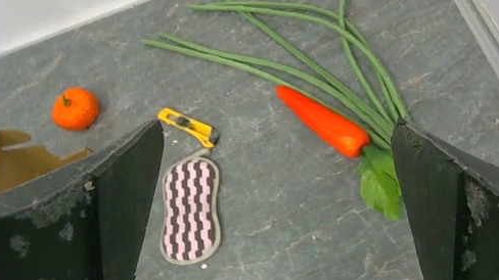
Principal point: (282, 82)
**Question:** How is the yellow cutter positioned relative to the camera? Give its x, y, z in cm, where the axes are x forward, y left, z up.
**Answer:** [64.2, 12.6, -8.0]

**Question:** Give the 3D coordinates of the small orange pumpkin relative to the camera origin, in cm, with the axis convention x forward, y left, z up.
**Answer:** [69.0, 35.8, -4.8]

